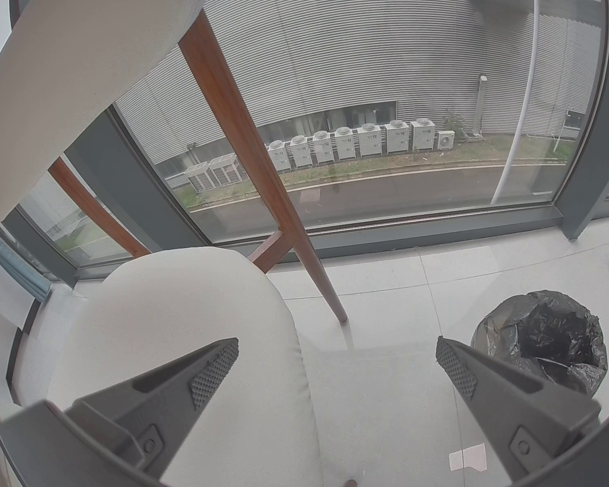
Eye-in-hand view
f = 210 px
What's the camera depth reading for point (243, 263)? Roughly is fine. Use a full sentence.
Point (243, 263) has a depth from the camera of 209 mm.
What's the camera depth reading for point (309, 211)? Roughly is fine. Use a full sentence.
Point (309, 211) has a depth from the camera of 719 mm.
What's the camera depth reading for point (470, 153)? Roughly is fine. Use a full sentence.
Point (470, 153) has a depth from the camera of 475 mm.
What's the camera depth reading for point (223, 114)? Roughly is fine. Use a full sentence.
Point (223, 114) has a depth from the camera of 152 mm.
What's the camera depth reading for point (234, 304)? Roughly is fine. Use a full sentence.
Point (234, 304) has a depth from the camera of 172 mm.
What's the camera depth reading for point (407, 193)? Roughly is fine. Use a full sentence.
Point (407, 193) has a depth from the camera of 622 mm.
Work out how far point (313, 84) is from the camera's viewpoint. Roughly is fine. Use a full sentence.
In camera coordinates, point (313, 84) has a depth of 398 mm.
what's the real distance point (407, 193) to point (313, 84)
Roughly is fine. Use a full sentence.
The real-world distance between point (407, 193) and point (313, 84) is approximately 432 mm.
